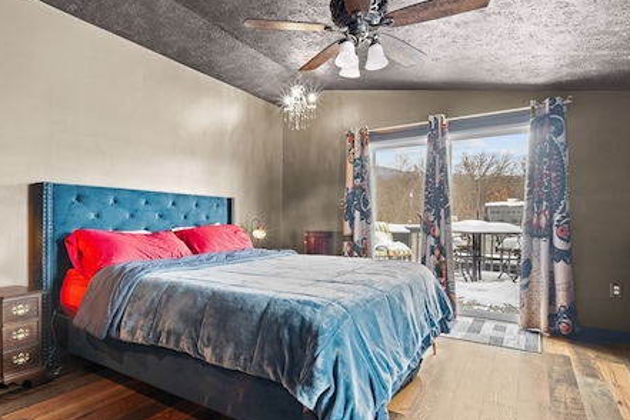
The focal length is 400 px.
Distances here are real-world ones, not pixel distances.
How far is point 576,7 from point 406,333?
2.23 meters

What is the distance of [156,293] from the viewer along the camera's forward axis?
86.3 inches

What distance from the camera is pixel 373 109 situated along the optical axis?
5058mm

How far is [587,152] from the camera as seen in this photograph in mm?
4130

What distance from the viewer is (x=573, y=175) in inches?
165

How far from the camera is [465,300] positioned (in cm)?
511

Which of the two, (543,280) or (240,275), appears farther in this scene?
(543,280)

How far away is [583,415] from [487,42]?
2614mm

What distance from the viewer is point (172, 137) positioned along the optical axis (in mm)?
3944

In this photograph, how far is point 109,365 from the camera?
243cm

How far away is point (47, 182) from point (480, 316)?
4473 millimetres

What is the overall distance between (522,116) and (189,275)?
3751 millimetres

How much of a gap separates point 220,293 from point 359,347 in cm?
73

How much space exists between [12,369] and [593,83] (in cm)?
506

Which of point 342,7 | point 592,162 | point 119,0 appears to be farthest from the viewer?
point 592,162

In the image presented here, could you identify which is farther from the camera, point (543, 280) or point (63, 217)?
point (543, 280)

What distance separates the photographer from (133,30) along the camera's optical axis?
10.7 ft

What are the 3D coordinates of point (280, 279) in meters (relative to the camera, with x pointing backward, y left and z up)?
(-2.40, 0.22, -0.42)

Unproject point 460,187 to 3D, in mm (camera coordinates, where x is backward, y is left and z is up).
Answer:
(-4919, -1657, 252)

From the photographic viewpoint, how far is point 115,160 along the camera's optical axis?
3.36 m

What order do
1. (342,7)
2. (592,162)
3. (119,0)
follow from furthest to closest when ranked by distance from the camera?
(592,162) → (119,0) → (342,7)

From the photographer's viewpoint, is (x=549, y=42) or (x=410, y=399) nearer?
(x=410, y=399)

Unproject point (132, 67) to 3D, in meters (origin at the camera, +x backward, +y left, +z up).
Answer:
(-3.49, 1.68, 1.30)
